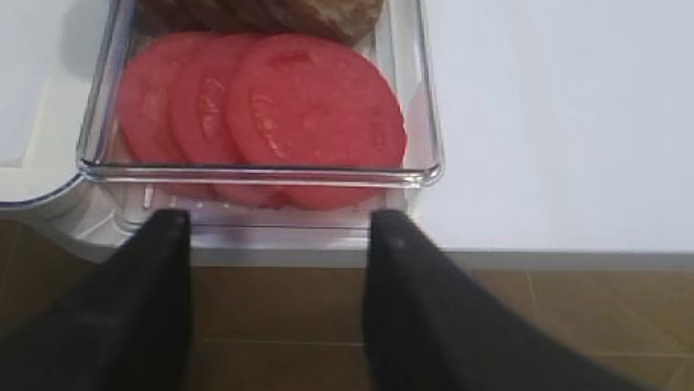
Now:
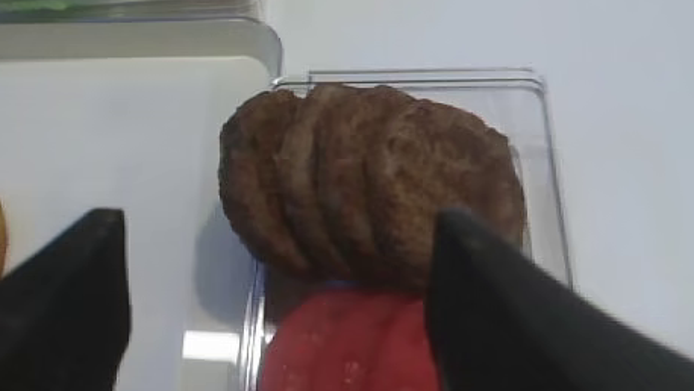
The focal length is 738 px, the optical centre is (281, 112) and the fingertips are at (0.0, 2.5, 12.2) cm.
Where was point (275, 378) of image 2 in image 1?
[132, 92]
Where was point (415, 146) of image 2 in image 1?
out of view
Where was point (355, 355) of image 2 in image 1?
[214, 73]
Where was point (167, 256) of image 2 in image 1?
[32, 28]
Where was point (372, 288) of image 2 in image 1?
[232, 29]
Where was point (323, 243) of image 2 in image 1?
out of view
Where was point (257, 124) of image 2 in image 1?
out of view
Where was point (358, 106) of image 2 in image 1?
out of view
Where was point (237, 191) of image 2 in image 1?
out of view
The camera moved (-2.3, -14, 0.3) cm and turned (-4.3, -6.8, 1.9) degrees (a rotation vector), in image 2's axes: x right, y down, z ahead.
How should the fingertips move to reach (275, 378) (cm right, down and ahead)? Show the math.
In image 1: (132, 92)
Lens distortion: small
With the camera's turn undone = (132, 92) rotated by (4.3, 6.8, -1.9) degrees = (220, 41)
Shift in y = 41 - 378 = -337 px
Pixels from centre = 41 - 112 = -71 px
Depth = (focal length × move down - pixels from centre × move ahead) / shift = (738 × (-14) - (-71) × 0.3) / (-337) = (-10332 - (-21.3)) / (-337) = -10310.7 / (-337) = 30.6 cm
Right of the camera = (x - centre x) × depth / focal length = (275 - 281) × 30.6 / 738 = -0.2 cm
Down from the camera = (y - centre y) × depth / focal length = (378 - 112) × 30.6 / 738 = 11.0 cm
Offset = (right, down, depth) - fingertips = (-0.2, 11.0, 30.6) - (0.0, 2.5, 12.2) = (-0.2, 8.5, 18.4) cm
Between the fingers? no
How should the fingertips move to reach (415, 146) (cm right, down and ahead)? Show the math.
In image 1: out of view, so can't triangulate
Estimated depth ≈ 32.3 cm
Right of the camera = (x - centre x) × depth / focal length = (415 - 281) × 32.3 / 738 = 5.9 cm
Down from the camera = (y - centre y) × depth / focal length = (146 - 112) × 32.3 / 738 = 1.5 cm
Offset = (right, down, depth) - fingertips = (5.9, 1.5, 32.3) - (0.0, 2.5, 12.2) = (5.9, -1.0, 20.1) cm
Between the fingers? no
